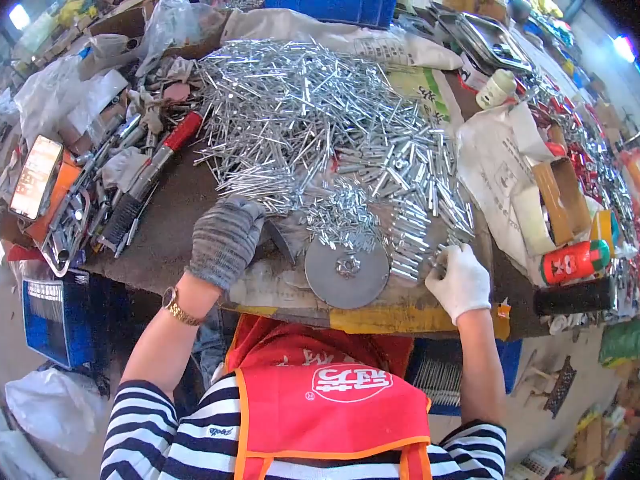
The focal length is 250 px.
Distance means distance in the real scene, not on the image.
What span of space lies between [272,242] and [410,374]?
49.5 cm

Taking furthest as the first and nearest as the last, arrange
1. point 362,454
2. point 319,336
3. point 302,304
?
point 319,336
point 302,304
point 362,454

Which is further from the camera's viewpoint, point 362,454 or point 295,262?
point 295,262

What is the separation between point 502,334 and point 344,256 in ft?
1.188

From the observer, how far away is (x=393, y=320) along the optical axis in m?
0.359

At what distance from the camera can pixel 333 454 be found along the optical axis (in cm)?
15.0

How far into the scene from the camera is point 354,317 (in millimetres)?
353

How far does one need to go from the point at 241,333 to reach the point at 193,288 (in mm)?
208

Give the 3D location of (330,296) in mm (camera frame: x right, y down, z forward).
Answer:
(15, 82, 354)

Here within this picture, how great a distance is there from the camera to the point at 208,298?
10.68 inches

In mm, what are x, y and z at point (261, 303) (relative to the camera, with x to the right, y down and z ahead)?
(-86, 93, 347)

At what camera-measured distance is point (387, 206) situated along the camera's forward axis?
1.336ft

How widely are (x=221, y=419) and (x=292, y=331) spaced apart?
24.5cm

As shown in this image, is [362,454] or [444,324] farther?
[444,324]

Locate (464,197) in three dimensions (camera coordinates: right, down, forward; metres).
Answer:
(0.295, -0.089, 0.436)

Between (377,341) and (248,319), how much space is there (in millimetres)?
263

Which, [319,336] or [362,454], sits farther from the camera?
[319,336]

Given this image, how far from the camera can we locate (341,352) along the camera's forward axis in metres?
0.389

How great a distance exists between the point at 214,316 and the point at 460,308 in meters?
0.434

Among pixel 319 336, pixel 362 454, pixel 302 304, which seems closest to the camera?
pixel 362 454

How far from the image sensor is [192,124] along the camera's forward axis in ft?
1.249

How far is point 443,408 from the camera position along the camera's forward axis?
0.534 metres

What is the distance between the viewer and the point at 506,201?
43.3 centimetres
